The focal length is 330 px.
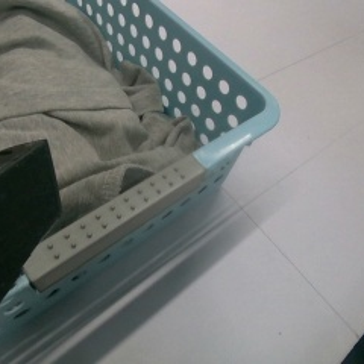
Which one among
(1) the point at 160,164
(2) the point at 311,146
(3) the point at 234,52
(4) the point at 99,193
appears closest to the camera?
(4) the point at 99,193

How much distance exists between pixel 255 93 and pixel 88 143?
0.10m

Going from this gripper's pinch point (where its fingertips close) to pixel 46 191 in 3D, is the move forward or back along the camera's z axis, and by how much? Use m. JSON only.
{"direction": "back", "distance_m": 0.022}

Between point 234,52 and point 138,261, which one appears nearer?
point 138,261

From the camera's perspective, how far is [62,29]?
9.86 inches

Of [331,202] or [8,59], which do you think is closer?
[8,59]

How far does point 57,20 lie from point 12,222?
0.719 feet

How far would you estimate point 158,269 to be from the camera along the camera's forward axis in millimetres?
201

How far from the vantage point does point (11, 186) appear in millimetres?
72

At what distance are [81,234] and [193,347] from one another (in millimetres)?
104

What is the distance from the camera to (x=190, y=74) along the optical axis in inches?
8.41

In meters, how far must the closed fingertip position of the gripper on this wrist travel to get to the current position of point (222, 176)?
0.11

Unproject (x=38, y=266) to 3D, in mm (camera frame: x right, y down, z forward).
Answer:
(-47, 28, 110)

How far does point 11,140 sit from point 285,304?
0.599 ft

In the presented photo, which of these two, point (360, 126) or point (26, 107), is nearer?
point (26, 107)

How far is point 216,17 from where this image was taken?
14.30 inches

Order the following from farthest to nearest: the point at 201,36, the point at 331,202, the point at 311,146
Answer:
the point at 311,146 > the point at 331,202 > the point at 201,36

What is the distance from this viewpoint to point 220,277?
204 mm

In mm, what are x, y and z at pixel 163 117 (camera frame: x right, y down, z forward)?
(-14, -47, 241)

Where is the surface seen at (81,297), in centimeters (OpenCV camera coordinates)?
(-5.7, 6.5, 18.7)

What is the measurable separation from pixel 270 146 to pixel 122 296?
0.538ft

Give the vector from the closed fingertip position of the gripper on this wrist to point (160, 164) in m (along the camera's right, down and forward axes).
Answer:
(-0.020, -0.005, 0.069)

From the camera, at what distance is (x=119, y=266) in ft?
0.65

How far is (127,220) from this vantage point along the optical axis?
12.5cm

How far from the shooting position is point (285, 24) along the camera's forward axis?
377 mm

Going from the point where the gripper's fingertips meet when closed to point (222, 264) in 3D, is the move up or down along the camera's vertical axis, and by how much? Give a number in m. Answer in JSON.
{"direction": "down", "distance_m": 0.057}

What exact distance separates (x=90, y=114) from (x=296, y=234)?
0.16 meters
